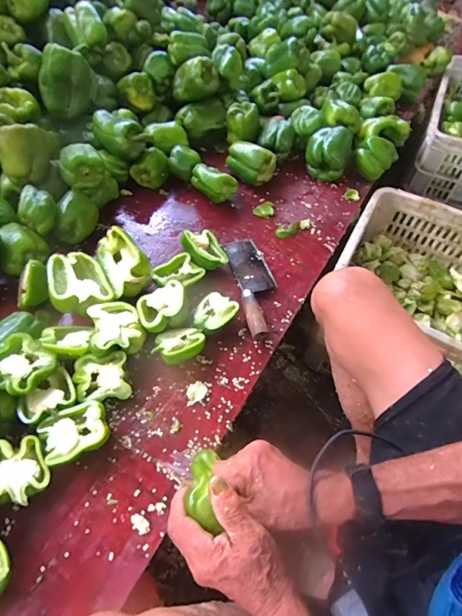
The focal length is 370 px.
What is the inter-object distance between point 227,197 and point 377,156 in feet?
1.139

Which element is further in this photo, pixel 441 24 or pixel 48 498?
pixel 441 24

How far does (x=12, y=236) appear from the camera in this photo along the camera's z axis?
0.624 m

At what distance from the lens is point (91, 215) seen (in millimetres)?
716

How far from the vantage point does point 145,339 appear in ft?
1.902

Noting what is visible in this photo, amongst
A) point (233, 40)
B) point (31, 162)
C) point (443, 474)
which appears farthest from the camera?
point (233, 40)

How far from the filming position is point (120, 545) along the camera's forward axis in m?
0.439

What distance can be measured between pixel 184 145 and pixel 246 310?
1.414 ft

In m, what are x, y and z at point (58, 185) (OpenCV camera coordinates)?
(-0.337, -0.239, 0.724)

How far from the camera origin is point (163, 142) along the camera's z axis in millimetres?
803

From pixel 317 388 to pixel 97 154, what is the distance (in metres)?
0.682

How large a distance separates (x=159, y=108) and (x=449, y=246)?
2.420 ft

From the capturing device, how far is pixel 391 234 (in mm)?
892

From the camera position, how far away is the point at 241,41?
88.2cm

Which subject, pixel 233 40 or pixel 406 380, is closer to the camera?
pixel 406 380

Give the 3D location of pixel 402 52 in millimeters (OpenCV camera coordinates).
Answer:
(474, -707, 1024)

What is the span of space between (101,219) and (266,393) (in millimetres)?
524

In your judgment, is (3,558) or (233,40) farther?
(233,40)

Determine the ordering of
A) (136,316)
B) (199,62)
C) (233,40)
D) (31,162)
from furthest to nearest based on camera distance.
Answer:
(233,40) → (199,62) → (31,162) → (136,316)

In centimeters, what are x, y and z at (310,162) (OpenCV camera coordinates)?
(17.9, -32.9, 83.6)

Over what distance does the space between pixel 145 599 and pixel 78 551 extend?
0.213m

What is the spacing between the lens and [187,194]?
2.703ft

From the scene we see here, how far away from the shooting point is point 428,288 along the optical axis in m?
0.831
